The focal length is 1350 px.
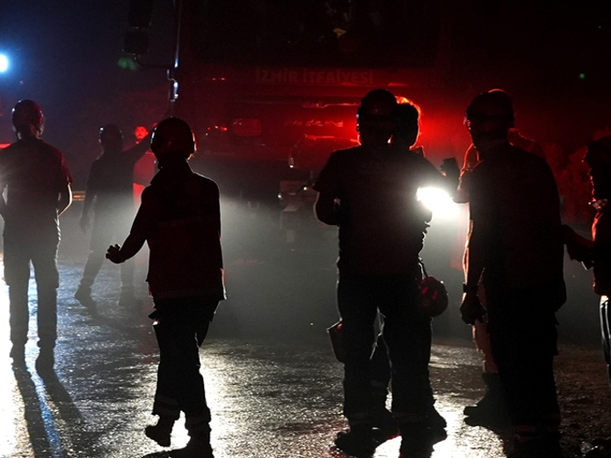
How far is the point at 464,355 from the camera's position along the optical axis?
30.4 ft

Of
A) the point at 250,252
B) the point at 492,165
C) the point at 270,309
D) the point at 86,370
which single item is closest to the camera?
the point at 492,165

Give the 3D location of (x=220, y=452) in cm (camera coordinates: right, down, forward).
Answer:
(-42, 109, 654)

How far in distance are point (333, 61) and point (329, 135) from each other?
0.70 metres

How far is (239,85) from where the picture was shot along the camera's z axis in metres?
13.0

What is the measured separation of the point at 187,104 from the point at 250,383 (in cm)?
533

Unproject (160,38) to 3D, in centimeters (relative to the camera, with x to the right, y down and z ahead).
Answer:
(-405, -532, 3770)

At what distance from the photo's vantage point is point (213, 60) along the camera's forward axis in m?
13.0

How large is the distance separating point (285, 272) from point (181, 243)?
25.6 ft

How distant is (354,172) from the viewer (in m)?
6.73

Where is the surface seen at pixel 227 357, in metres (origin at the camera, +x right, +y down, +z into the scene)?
(-0.54, 0.89, 9.29)

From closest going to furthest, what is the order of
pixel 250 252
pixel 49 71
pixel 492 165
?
pixel 492 165 → pixel 250 252 → pixel 49 71

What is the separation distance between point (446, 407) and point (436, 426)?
70 cm

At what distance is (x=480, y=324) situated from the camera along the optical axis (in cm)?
806

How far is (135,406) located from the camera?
7.66m

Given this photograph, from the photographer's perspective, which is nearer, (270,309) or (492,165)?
(492,165)

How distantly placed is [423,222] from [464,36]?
7790 millimetres

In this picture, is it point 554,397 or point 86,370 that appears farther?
point 86,370

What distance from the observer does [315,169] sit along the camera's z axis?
12950 mm

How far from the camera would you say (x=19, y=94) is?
76.8 feet

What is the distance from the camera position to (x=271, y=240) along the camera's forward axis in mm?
13966

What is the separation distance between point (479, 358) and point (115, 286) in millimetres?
5131
